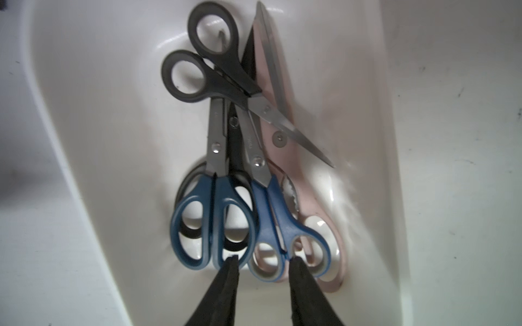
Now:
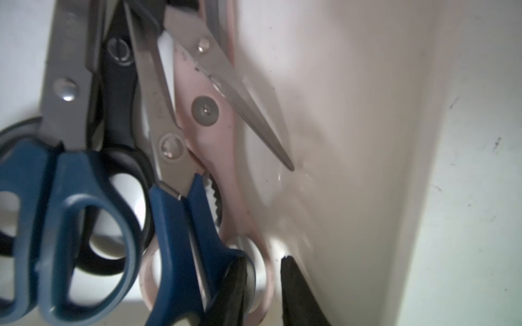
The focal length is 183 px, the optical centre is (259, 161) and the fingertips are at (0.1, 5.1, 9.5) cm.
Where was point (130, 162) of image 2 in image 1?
[242, 179]
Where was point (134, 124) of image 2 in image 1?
[242, 157]
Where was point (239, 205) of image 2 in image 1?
[308, 194]
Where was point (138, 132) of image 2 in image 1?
[244, 161]
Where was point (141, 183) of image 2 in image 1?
[248, 190]
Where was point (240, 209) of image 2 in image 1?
[310, 196]
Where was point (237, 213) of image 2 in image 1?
[308, 200]
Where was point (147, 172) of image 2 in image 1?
[250, 181]
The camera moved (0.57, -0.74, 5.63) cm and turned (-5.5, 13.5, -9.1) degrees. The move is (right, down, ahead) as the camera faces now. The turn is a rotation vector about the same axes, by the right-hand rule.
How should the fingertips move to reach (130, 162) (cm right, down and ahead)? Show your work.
In image 1: (242, 179)
Lens distortion: small
Without the rotation = (242, 179) rotated by (5.5, -13.5, 9.1) degrees = (196, 155)
Disparity in x = 196 − 130 = 66 px
Pixels from centre = 196 − 259 = -63 px
Depth = (focal length × move right − pixels from centre × move ahead) ÷ disparity = (183 × 0.57 − (-63) × 5.63) ÷ 66 = (104.31 − (-354.69)) ÷ 66 = 459 ÷ 66 = 7.0 cm
Right of the camera = (x − centre x) × depth ÷ focal length = (130 − 259) × 7.0 ÷ 183 = -4.9 cm
Down from the camera = (y − centre y) × depth ÷ focal length = (162 − 161) × 7.0 ÷ 183 = 0.0 cm
From the fingertips = (right, down, depth) − fingertips = (-4.9, 0.0, 7.0) − (0.1, 5.1, 9.5) = (-5.0, -5.1, -2.5) cm
Between the fingers? no
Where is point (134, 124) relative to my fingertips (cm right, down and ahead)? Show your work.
In image 1: (242, 157)
Lens distortion: small
Without the rotation = (242, 157) rotated by (5.5, -13.5, 9.1) degrees = (199, 132)
Disparity in x = 199 − 134 = 65 px
Pixels from centre = 199 − 259 = -60 px
Depth = (focal length × move right − pixels from centre × move ahead) ÷ disparity = (183 × 0.57 − (-60) × 5.63) ÷ 65 = (104.31 − (-337.8)) ÷ 65 = 442.11 ÷ 65 = 6.8 cm
Right of the camera = (x − centre x) × depth ÷ focal length = (134 − 259) × 6.8 ÷ 183 = -4.6 cm
Down from the camera = (y − centre y) × depth ÷ focal length = (124 − 161) × 6.8 ÷ 183 = -1.4 cm
From the fingertips = (right, down, depth) − fingertips = (-4.6, -1.4, 6.8) − (0.1, 5.1, 9.5) = (-4.7, -6.5, -2.7) cm
Between the fingers? no
